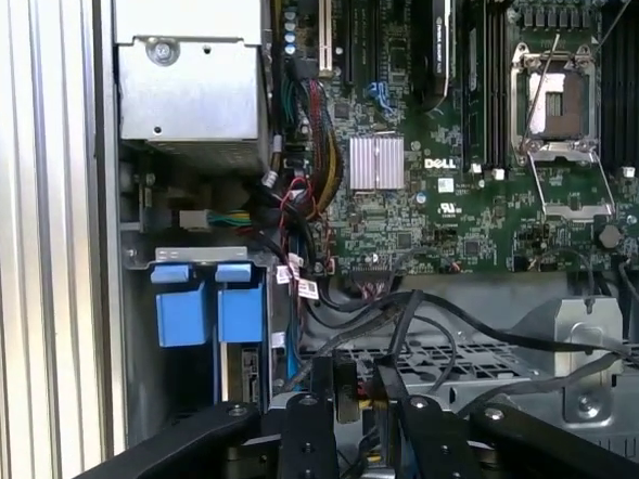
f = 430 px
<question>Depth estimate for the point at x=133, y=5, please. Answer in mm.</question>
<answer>190 millimeters.</answer>
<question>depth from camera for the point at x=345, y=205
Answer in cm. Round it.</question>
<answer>35 centimeters.</answer>
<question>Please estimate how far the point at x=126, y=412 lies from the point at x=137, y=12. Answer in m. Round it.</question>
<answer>0.18 meters.</answer>
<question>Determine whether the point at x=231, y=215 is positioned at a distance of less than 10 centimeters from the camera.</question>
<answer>No.</answer>
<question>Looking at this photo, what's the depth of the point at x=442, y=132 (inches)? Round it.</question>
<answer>14 inches.</answer>
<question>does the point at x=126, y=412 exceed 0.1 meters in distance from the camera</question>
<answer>Yes.</answer>
